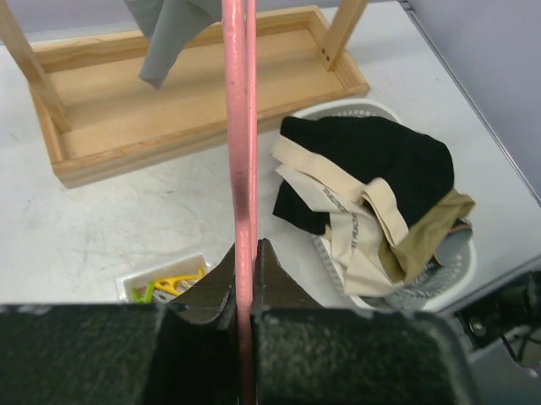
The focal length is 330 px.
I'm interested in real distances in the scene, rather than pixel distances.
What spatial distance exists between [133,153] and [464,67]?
81.6 cm

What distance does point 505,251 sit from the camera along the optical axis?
638 mm

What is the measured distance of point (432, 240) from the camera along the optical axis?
0.453 m

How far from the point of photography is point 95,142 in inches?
21.08

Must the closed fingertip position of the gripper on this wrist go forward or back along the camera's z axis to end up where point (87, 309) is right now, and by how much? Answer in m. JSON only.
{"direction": "back", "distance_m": 0.117}

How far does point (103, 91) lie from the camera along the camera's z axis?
572 mm

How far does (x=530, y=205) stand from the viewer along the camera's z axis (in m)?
0.696

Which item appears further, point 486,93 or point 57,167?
point 486,93

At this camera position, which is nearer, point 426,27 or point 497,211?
point 497,211

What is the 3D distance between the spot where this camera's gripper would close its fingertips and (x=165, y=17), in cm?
22.5

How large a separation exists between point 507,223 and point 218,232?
1.902 ft

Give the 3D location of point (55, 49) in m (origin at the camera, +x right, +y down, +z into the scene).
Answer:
(-0.348, -0.256, 0.535)

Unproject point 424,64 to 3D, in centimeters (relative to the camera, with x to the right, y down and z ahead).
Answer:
(37.5, -34.1, 79.0)

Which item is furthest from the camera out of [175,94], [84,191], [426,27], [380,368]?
[426,27]

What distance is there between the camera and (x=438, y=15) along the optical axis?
850 millimetres

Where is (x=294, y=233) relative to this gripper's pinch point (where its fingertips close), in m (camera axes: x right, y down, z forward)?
(0.048, 0.028, 0.408)

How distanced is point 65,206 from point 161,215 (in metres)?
0.141

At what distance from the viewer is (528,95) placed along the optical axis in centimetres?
71.7

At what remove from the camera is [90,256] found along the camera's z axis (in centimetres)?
47.6

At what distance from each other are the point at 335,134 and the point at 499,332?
0.435 metres

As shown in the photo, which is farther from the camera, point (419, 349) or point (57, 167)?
point (57, 167)

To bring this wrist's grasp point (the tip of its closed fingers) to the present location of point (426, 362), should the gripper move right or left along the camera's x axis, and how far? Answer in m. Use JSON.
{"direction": "right", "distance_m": 0.019}

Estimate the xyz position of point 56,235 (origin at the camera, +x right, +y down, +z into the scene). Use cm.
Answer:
(-30.8, 4.3, 47.7)

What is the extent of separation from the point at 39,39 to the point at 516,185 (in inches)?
39.26

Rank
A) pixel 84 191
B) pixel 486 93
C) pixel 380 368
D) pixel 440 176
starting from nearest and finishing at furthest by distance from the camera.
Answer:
1. pixel 380 368
2. pixel 440 176
3. pixel 84 191
4. pixel 486 93

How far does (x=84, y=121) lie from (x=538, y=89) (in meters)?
0.896

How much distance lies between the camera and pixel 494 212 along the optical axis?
2.190 ft
